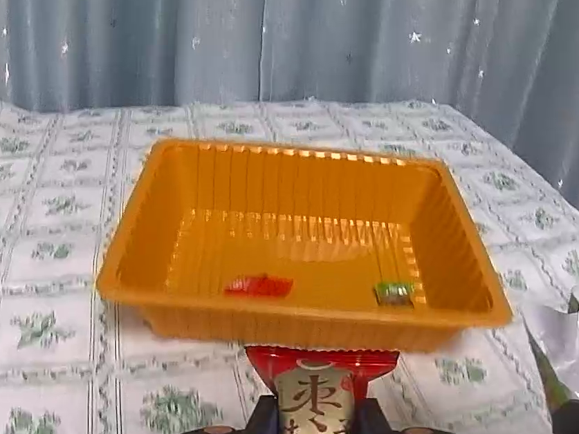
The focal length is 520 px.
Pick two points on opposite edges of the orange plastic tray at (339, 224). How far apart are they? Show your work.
True span ≈ 27.4 cm
Edges: (115, 232), (489, 261)
Span in pixels = √((489 - 115)² + (261 - 232)²) = 375 px
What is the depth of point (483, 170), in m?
0.635
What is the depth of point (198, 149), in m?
0.450
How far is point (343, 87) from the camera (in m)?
0.835
